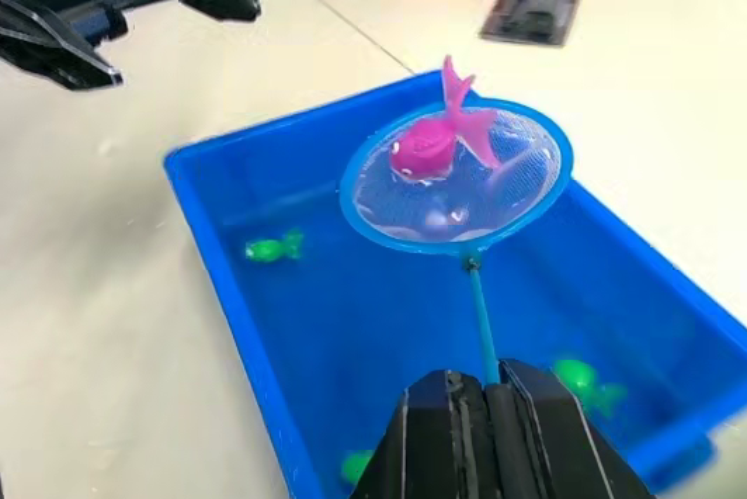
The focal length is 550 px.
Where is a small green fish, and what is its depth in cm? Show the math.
Position in the image: (268, 249)
Endpoints: (244, 251), (301, 244)
Apparent size = √((301 − 244)² + (251 − 244)²) = 57 px
Physical size ≈ 3.6 cm
Depth = focal length × physical size / apparent size = 550 × 3.6 / 57 = 34.7 cm
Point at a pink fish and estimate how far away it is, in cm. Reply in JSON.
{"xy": [421, 155], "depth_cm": 18.9}
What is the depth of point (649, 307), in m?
0.262
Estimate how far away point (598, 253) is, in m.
0.281
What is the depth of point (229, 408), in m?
0.298
